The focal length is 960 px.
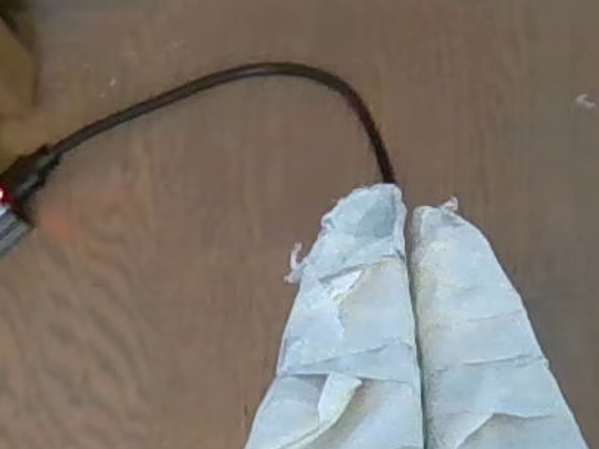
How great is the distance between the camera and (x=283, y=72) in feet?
2.449

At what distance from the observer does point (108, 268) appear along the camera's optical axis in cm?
71.6

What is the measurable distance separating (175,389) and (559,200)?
310 mm

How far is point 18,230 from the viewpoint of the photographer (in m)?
0.707

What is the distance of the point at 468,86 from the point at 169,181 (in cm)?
23.7

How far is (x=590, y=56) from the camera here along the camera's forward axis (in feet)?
2.391

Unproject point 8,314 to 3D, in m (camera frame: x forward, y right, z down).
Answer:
(0.714, -0.217, 0.067)

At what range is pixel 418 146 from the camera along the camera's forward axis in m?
0.722

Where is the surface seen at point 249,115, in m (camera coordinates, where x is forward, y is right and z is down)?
(0.740, -0.039, -0.083)

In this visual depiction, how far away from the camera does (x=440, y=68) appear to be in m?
0.737

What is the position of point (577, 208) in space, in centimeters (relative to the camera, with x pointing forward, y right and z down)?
(69.9, 20.1, -1.2)

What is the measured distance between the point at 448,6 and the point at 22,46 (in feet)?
1.100

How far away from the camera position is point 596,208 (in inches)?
27.47

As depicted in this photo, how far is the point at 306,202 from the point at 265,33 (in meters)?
0.143

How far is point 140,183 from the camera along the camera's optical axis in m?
0.733

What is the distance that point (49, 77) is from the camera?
2.497 ft
